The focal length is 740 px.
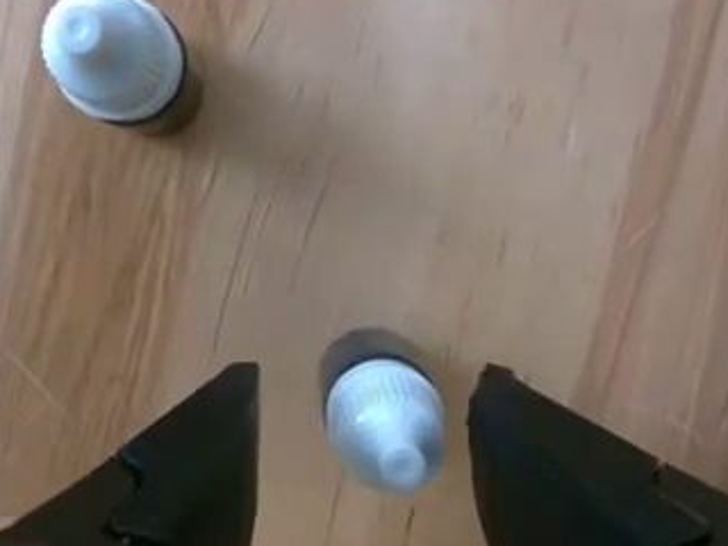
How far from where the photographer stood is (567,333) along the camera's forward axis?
0.473ft

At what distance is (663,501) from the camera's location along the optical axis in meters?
0.069

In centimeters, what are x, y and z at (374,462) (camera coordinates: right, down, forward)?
(0.1, 2.5, 9.9)

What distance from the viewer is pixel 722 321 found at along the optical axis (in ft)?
0.482

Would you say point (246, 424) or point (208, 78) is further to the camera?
point (208, 78)

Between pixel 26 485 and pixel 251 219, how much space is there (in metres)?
0.068

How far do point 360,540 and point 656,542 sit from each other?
91 mm

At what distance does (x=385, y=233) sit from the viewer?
0.139 meters

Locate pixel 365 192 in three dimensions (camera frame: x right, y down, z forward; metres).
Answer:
(0.000, -0.015, 0.137)

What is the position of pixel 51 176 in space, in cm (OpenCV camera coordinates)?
(-5.8, -1.8, 13.2)

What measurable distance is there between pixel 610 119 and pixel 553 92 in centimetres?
1.2

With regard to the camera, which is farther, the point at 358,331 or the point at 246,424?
the point at 358,331

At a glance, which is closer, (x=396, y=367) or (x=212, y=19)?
(x=396, y=367)

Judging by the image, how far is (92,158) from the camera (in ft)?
0.433

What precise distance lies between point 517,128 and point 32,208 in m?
0.091

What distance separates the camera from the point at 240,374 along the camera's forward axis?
100mm

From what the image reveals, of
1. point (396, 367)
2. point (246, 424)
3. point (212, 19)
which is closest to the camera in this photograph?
point (246, 424)

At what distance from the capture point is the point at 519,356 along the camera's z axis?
14.4cm

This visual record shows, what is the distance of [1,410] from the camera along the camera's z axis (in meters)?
0.136

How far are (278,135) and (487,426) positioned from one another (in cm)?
6.7

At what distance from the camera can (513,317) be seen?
5.62 inches

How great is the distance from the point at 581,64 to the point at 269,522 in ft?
0.344

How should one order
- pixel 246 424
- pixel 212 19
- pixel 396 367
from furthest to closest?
pixel 212 19 → pixel 396 367 → pixel 246 424
